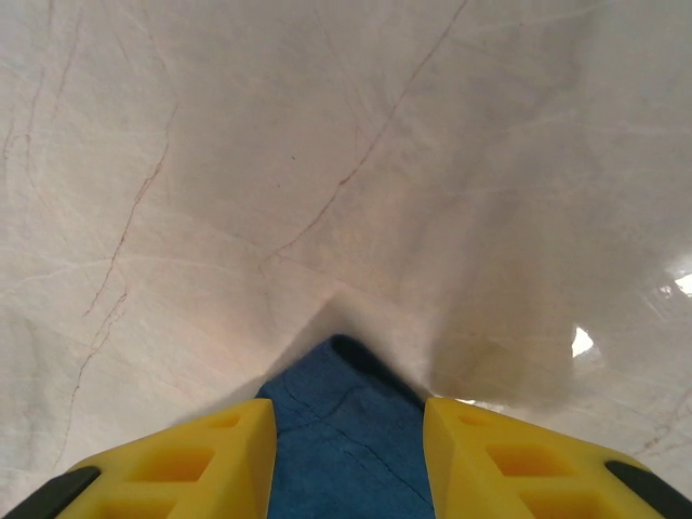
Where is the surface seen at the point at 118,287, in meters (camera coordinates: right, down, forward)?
(-0.060, 0.007, 0.114)

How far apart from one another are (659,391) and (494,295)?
0.119 feet

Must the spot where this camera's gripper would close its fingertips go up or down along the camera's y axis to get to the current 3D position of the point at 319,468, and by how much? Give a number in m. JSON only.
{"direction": "down", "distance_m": 0.023}

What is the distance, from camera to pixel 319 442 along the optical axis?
4.50 inches

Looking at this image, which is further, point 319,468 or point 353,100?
point 319,468

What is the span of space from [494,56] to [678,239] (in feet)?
0.139

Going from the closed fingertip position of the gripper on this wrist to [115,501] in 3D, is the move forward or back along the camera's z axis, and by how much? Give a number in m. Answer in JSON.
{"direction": "back", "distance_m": 0.036}

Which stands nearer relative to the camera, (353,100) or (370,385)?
(353,100)

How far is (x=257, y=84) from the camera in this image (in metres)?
0.079

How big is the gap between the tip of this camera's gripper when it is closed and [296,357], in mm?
21

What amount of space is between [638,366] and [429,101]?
0.208 feet

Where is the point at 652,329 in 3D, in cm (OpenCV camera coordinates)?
(5.7, 1.2, 7.7)

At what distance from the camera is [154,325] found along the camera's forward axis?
0.117 m

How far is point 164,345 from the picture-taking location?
119mm

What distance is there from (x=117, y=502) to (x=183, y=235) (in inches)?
2.29

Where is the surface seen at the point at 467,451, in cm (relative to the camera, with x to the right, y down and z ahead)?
(2.0, 3.0, 6.6)

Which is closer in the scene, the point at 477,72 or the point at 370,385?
the point at 477,72

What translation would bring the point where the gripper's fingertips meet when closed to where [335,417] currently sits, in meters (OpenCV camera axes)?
(-0.003, 0.005, 0.016)

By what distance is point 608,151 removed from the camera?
2.63 inches

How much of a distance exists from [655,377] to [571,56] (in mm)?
61

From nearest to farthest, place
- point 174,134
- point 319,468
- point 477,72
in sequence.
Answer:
point 477,72, point 174,134, point 319,468

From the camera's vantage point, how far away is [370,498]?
11.8cm

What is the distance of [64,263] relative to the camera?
0.117 meters

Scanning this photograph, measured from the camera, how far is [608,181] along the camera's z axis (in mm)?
69

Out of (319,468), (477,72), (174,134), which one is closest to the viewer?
(477,72)

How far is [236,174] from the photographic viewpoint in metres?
0.089

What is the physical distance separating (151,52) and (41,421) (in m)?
0.147
